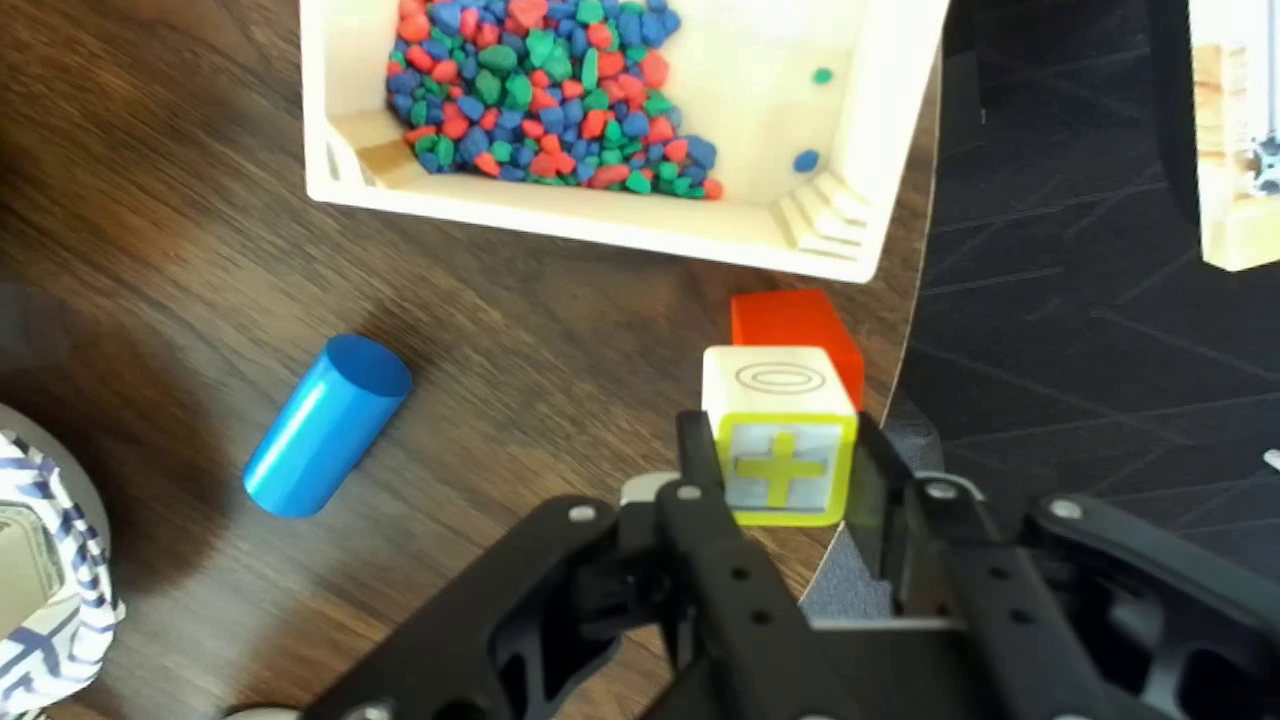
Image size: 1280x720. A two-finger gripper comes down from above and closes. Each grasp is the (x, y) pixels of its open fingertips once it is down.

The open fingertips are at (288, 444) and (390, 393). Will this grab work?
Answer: No

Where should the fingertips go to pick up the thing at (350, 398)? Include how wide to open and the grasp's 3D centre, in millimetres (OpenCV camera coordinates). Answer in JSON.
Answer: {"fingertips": [[273, 373], [401, 459]], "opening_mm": 52, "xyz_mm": [-106, 18, 255]}

